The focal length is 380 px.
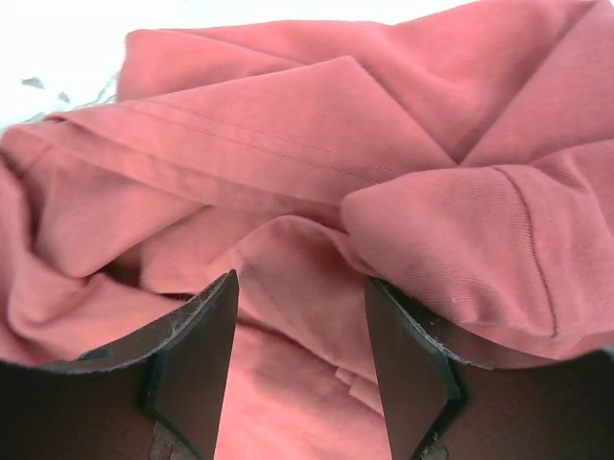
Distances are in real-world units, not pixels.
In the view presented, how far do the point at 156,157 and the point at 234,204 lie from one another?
0.036 metres

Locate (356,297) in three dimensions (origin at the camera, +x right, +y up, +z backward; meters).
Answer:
(0.021, -0.027, -0.152)

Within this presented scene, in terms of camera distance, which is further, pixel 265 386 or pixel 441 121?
pixel 265 386

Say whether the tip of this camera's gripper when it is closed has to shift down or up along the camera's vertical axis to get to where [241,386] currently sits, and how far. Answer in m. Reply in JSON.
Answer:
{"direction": "down", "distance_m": 0.051}

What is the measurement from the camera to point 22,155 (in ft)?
0.605

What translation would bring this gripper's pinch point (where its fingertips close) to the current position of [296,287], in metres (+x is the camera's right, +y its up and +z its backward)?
(-0.002, -0.003, -0.006)

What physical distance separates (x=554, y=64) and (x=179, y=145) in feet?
0.444

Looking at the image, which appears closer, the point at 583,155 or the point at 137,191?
the point at 583,155

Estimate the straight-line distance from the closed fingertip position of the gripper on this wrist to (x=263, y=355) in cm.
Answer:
4.3

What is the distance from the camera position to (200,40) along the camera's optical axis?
0.525ft

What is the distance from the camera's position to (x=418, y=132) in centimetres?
13.8

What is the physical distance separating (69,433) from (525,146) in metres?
0.138

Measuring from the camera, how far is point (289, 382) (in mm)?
165

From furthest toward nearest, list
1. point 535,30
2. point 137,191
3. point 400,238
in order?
1. point 137,191
2. point 535,30
3. point 400,238

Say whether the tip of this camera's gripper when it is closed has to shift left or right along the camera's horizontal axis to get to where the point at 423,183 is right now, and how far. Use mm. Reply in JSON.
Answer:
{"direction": "right", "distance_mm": 38}

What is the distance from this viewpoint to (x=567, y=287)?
0.335ft

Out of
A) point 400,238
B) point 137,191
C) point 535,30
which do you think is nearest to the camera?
point 400,238

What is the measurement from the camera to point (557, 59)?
0.121 metres

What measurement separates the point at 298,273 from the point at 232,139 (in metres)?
0.059

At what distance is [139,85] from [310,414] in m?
0.163

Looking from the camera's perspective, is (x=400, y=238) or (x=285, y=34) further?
(x=285, y=34)

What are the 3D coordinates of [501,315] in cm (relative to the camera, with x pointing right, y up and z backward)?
(5.3, -2.3, -10.1)

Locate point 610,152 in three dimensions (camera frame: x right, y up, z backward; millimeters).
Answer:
(89, 23, -108)

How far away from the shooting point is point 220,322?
0.385ft

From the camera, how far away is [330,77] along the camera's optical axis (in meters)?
0.137

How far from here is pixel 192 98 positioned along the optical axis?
14.7 cm
